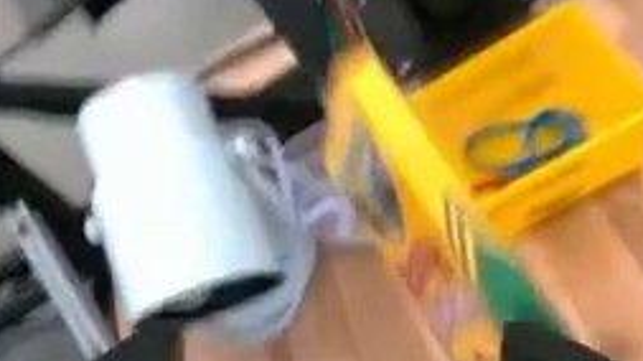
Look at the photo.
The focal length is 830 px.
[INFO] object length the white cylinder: 17 centimetres
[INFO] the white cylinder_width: 10 centimetres
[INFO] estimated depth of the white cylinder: 51 centimetres
